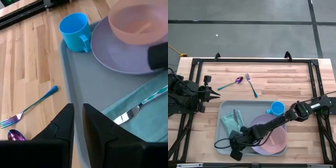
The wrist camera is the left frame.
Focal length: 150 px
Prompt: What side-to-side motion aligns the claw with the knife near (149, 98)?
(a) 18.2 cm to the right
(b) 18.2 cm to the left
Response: a

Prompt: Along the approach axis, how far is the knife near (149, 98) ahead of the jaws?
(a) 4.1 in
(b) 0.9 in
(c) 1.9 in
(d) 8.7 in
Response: d

